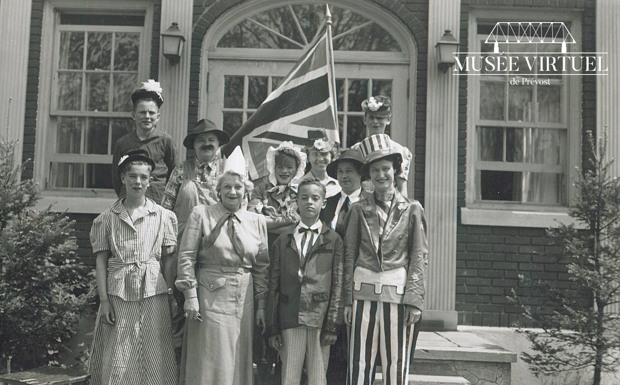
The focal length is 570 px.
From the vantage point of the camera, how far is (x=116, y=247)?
12.7ft

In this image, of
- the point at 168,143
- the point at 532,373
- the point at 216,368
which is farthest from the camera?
the point at 532,373

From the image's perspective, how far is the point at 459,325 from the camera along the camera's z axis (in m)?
6.35

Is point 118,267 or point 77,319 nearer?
point 118,267

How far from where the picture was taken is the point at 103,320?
3830mm

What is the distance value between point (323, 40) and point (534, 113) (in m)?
2.76

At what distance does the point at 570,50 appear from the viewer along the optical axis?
265 inches

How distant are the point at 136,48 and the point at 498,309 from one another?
16.9 ft

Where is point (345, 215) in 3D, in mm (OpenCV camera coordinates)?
(270, 177, 4375)

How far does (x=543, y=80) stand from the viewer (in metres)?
6.75

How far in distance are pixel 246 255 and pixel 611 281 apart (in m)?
3.60

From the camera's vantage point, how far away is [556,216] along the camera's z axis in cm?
634

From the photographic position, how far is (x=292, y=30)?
684cm

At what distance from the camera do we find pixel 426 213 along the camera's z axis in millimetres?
6375

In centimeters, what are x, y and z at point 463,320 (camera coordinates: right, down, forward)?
(169, 141, 634)

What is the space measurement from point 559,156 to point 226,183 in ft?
14.7

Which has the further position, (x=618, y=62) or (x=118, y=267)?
(x=618, y=62)

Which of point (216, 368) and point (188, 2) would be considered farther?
point (188, 2)

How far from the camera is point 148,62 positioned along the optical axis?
671 cm

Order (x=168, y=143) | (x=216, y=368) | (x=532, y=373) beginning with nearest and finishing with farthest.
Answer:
1. (x=216, y=368)
2. (x=168, y=143)
3. (x=532, y=373)

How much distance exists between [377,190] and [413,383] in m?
1.72

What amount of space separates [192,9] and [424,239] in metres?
4.16

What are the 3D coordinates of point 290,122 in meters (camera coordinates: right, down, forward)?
(-0.19, -0.67, 5.54)
